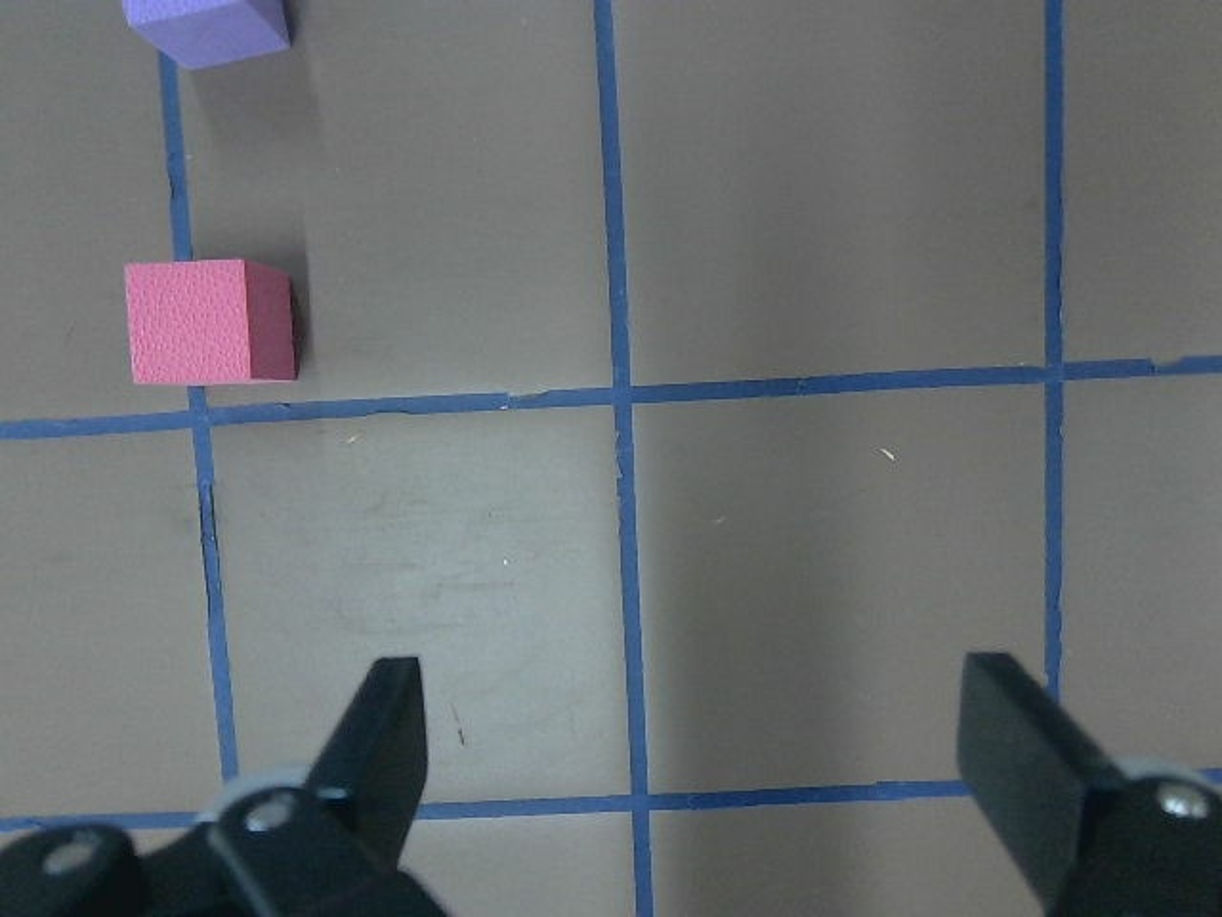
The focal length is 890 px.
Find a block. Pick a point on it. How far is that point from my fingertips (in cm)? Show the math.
Where the fingertips would meet: pixel (691, 672), depth ≈ 15.9 cm
Block: pixel (210, 323), depth ≈ 43.7 cm
Ahead = object depth − fingertip depth = 43.7 − 15.9 = 27.8 cm
Right of the fingertips ≈ -21.5 cm
Down from the fingertips ≈ -10.3 cm
Straight-line distance = √(ahead² + right² + down²) = √(27.8² + (-21.5)² + (-10.3)²) = 36.6 cm
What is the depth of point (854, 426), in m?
0.496
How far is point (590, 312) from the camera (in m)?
0.493
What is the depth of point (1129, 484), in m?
0.497
